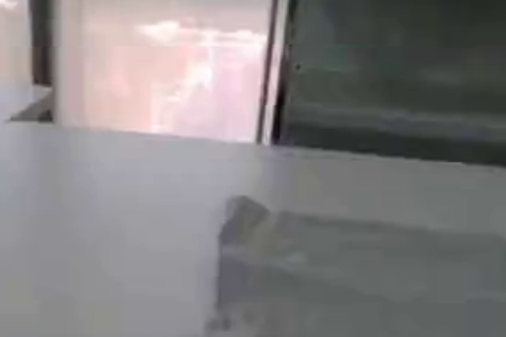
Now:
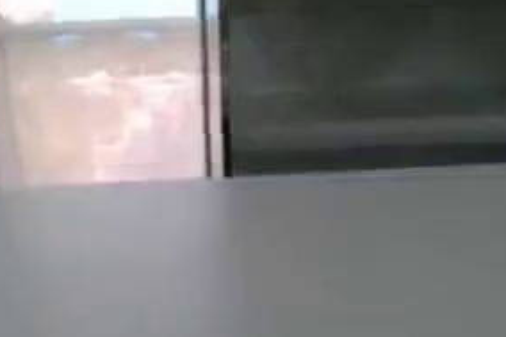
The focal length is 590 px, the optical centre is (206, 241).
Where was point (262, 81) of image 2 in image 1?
[325, 57]
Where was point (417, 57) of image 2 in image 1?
[482, 55]
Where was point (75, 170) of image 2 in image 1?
[134, 119]
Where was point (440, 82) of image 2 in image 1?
[501, 83]
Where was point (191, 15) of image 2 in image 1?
out of view
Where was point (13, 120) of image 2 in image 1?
[82, 62]
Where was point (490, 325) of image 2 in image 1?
[455, 296]
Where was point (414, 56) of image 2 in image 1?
[479, 53]
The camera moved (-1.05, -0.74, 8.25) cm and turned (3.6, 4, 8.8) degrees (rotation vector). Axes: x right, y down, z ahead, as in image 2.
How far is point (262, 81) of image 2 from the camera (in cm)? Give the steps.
In image 1: (325, 57)
Lens distortion: small
Corrected for the turn = (325, 57) rotated by (-3.6, -4, -8.8) degrees = (255, 86)
Shift in x = 255 - 262 = -7 px, too small to triangulate
Depth ~ 149.1 cm
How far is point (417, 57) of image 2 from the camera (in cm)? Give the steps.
In image 1: (482, 55)
Lens distortion: small
Corrected for the turn = (482, 55) rotated by (-3.6, -4, -8.8) degrees = (402, 65)
Shift in x = 402 - 417 = -15 px
Pixels from centre = 402 - 206 = 196 px
Depth = (focal length * move right - pixels from centre * move ahead) / shift = (590 * (-1.05) - 196 * 8.25) / (-15) = (-619.5 - 1617) / (-15) = -2236.5 / (-15) = 149.1 cm
